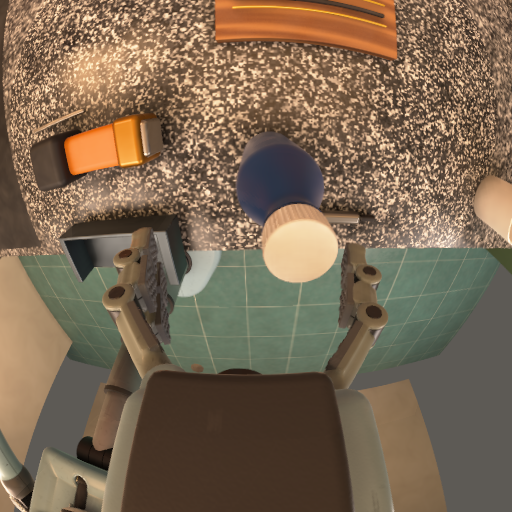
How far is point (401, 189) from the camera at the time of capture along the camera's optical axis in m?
0.30

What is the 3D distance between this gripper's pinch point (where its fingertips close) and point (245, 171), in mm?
56

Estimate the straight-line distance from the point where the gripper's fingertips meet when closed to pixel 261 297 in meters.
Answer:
1.54

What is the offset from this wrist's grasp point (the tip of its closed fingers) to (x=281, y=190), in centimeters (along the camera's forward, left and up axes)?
(-2.6, -1.7, 3.4)

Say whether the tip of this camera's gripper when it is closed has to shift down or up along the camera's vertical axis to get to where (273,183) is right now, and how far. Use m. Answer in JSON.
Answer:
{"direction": "up", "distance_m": 0.039}

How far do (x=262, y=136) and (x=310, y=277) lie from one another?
0.17 metres

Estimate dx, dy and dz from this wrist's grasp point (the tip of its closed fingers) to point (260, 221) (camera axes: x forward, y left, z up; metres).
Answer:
(-0.008, -0.006, 0.020)

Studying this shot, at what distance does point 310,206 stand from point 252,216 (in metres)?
0.06

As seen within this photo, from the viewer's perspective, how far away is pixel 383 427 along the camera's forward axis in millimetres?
2251

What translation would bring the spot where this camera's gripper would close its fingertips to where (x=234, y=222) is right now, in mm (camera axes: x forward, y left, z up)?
(183, 27, 47)

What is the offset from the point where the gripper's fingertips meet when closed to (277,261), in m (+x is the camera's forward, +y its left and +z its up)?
(-0.049, -0.012, -0.003)

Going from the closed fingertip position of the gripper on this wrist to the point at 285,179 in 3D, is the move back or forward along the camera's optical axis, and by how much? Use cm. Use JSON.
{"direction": "back", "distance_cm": 2.2}

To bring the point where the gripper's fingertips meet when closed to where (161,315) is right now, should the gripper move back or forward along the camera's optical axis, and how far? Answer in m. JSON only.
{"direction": "back", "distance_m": 0.036}

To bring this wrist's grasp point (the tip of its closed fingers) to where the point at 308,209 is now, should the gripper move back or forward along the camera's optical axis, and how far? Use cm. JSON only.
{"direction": "back", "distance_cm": 5.1}

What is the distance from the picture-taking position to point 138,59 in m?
0.19

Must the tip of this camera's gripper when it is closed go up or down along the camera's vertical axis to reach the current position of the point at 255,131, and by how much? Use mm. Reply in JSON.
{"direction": "up", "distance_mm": 151}

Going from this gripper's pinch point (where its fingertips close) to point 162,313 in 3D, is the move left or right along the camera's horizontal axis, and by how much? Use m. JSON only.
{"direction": "left", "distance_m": 0.046}

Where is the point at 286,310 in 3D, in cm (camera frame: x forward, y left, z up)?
(173.5, -23.1, -41.3)

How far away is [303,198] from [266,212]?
0.02 meters

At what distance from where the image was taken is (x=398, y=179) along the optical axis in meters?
0.29
